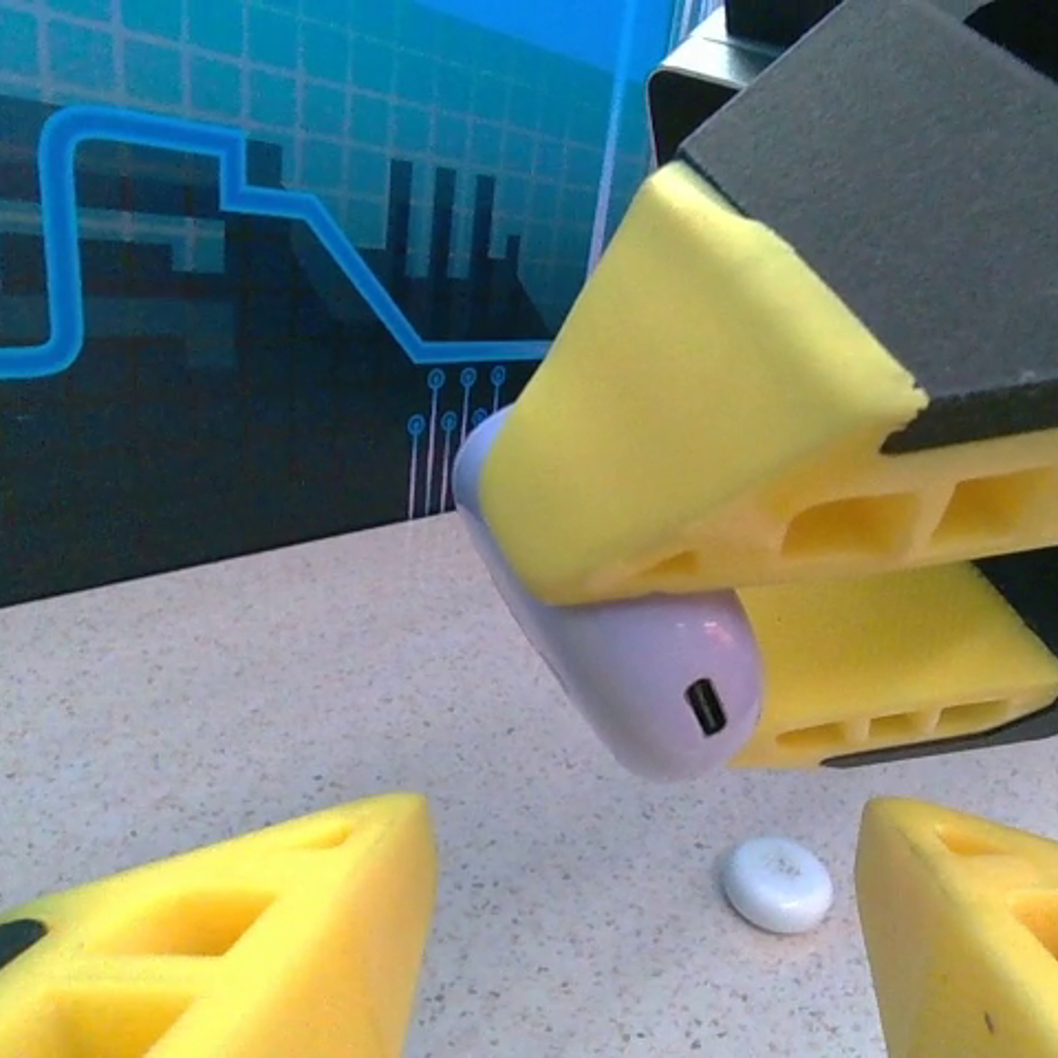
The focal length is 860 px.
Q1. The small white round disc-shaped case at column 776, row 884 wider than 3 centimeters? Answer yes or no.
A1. yes

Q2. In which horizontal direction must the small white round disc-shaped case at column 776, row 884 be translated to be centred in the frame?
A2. left

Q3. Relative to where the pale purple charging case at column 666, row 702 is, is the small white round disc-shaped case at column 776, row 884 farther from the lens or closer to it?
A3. farther

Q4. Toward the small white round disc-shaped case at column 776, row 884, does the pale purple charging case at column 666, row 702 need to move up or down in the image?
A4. down

